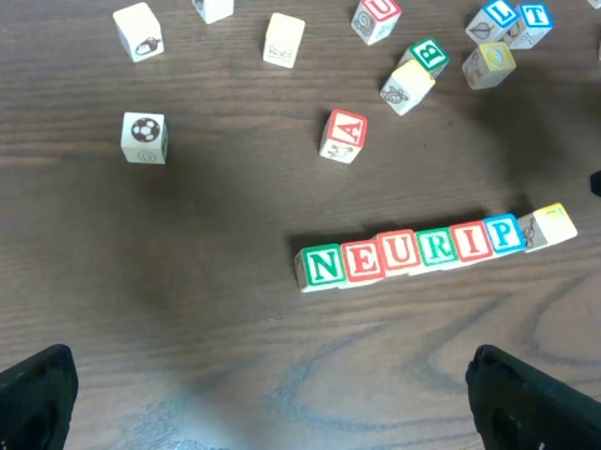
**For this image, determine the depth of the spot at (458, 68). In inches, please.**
Approx. 16.4 in.

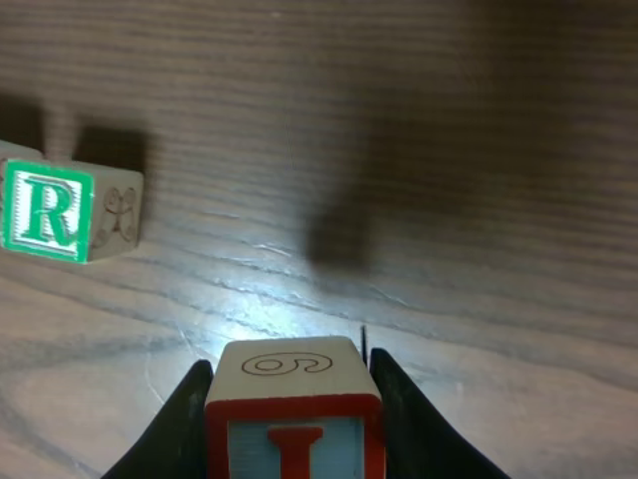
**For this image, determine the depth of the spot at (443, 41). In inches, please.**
Approx. 5.2 in.

